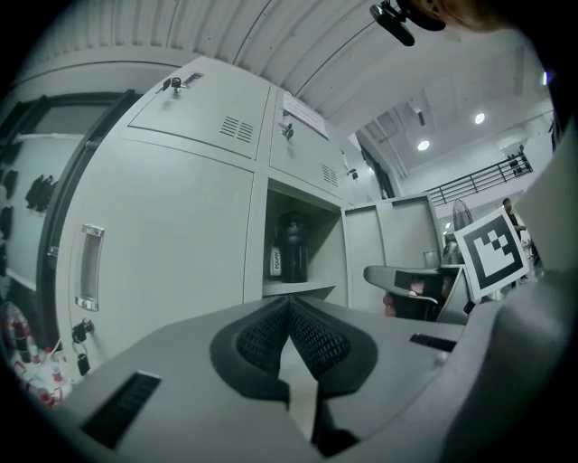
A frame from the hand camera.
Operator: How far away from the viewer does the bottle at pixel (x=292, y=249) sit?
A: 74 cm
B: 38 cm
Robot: B
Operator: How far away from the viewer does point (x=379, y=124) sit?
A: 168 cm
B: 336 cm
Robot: B
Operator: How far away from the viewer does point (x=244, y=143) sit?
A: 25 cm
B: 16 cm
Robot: A
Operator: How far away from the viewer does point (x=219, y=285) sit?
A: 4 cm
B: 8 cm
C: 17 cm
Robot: C
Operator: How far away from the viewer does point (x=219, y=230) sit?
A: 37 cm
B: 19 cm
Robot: B
